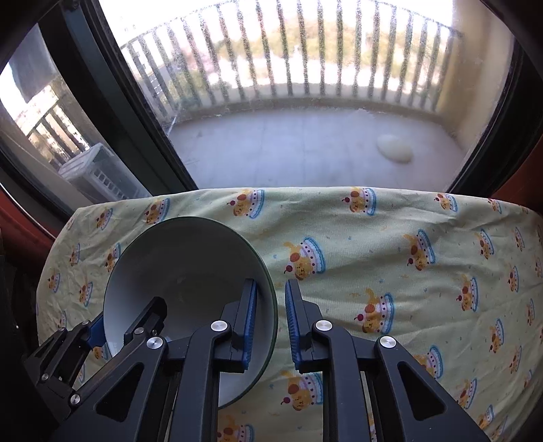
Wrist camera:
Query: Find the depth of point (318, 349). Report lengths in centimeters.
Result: 6.9 cm
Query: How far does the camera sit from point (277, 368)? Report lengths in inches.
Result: 5.6 in
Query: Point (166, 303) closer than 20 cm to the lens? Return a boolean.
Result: True
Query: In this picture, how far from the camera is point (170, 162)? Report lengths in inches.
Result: 16.4 in
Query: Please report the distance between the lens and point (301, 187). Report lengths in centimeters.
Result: 21.6 cm
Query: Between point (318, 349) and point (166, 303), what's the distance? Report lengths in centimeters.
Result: 12.5 cm
